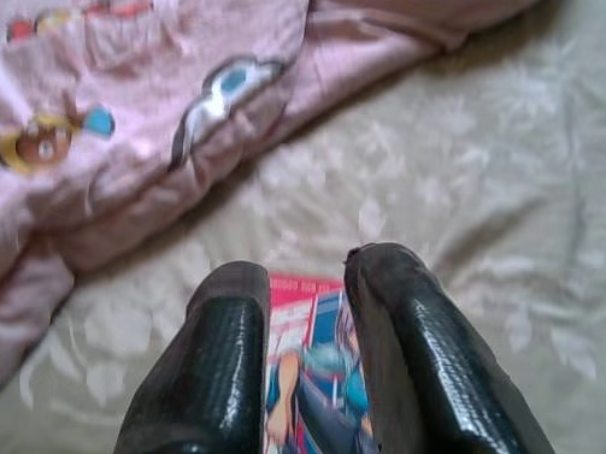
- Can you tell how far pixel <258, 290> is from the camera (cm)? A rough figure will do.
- ~8 cm
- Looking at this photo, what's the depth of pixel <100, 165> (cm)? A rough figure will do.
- ~31 cm
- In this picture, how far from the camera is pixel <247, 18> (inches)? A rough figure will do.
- ~16 in
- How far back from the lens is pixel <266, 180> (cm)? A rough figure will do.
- ~39 cm
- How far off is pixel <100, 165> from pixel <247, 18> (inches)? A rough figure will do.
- ~7 in
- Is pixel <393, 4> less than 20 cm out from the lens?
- no
